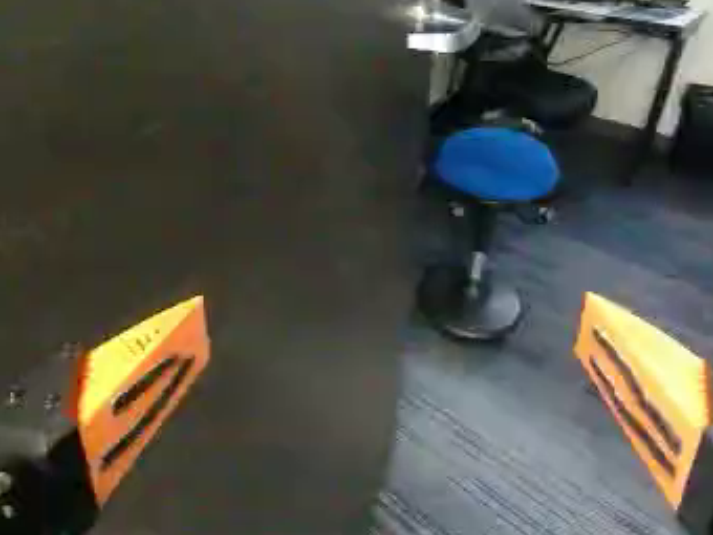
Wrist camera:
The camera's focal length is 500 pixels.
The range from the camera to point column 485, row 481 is 1.18m.
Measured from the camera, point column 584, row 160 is 2.49m away.
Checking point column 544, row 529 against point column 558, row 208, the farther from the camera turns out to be point column 558, row 208.
